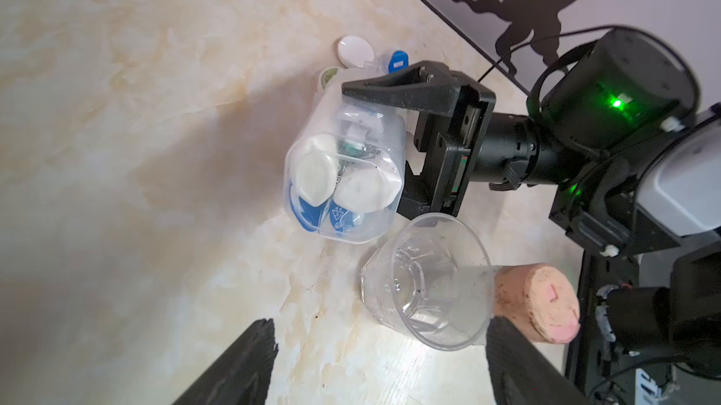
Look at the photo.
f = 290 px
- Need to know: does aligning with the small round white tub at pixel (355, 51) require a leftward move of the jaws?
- Yes
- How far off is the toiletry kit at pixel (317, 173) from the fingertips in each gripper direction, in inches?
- 1 inch to the left / 1 inch up / 3 inches forward
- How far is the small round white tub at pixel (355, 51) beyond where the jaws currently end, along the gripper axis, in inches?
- 13 inches
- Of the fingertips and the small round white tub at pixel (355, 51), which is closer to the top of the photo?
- The small round white tub at pixel (355, 51)
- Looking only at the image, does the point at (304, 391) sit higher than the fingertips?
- No
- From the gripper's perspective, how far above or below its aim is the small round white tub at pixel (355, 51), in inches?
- 2 inches up
